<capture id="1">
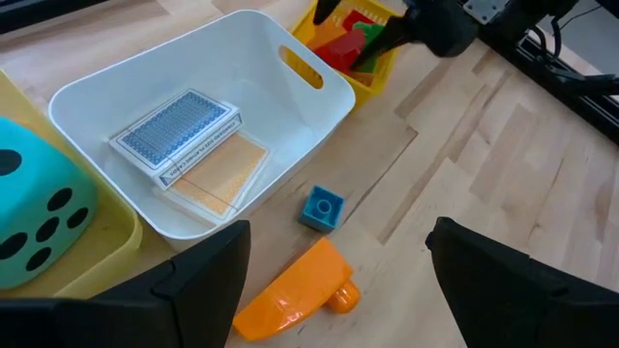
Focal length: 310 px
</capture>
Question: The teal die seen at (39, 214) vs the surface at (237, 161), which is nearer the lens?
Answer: It looks like the teal die seen at (39, 214) is nearer.

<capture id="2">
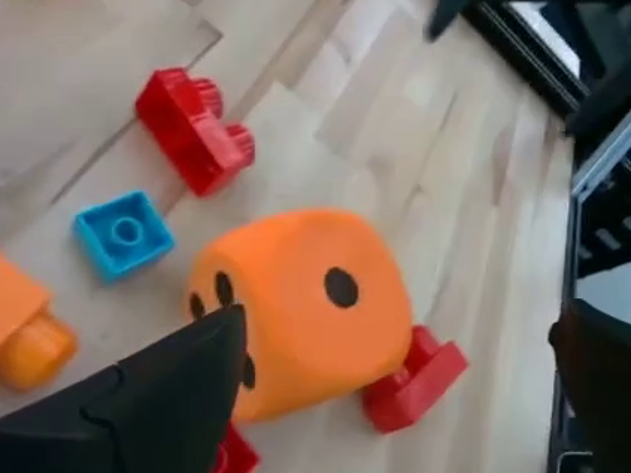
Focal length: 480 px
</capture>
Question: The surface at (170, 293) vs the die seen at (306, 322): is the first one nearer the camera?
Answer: no

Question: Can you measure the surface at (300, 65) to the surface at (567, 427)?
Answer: About 13.7 inches apart.

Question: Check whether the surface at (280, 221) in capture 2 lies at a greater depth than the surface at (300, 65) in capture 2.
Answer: no

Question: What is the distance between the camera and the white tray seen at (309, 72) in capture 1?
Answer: Estimated at 12.3 inches.

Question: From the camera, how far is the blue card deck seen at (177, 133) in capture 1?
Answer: It's about 10.0 inches away.

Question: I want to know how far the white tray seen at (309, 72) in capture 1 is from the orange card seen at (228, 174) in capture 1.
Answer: About 5.2 inches, straight-line.

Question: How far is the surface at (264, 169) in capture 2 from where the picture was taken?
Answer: 12.1 inches or so.

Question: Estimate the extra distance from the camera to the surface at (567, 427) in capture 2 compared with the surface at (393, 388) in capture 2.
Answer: by 3.9 inches

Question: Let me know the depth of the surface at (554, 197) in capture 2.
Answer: It's about 19.4 inches away.

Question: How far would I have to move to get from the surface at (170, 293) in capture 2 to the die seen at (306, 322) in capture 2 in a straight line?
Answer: They're about 3.6 inches apart.

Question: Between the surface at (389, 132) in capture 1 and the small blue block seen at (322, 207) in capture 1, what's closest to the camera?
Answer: I'd say the small blue block seen at (322, 207) in capture 1.

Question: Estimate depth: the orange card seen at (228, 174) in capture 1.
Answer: The depth is 10.6 inches.

